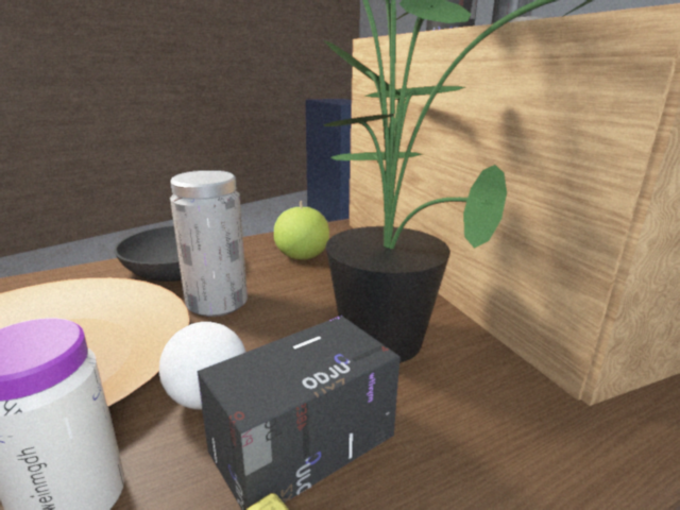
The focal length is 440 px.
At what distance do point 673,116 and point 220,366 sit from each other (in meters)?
0.326

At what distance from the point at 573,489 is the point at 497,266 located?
0.666 ft

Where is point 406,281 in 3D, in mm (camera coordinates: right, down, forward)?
(54, 21, 359)

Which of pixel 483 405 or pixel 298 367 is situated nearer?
pixel 298 367

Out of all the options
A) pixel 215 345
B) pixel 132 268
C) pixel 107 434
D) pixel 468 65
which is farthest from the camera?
pixel 132 268

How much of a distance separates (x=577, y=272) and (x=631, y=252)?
4.6 cm

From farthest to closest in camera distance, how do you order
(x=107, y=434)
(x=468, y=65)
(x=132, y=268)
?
1. (x=132, y=268)
2. (x=468, y=65)
3. (x=107, y=434)

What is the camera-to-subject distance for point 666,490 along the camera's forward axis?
29.0 cm

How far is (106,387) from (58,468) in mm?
138

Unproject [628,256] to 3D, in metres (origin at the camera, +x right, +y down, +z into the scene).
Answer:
(0.204, 0.001, 0.314)

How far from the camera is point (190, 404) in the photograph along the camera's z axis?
32.9 centimetres

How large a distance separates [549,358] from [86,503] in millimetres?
360

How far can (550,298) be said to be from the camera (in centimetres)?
37.9

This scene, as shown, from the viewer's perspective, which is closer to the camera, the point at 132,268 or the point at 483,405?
the point at 483,405

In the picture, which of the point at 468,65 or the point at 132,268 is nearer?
the point at 468,65

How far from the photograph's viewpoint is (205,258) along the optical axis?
450 mm

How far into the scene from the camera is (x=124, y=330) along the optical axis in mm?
449

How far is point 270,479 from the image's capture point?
0.863ft

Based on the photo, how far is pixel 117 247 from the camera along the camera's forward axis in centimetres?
55.6

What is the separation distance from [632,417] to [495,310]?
0.142 m

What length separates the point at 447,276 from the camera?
51.6 cm

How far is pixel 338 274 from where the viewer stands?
384mm

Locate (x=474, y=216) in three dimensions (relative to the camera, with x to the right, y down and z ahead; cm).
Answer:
(9.6, -2.8, 31.8)
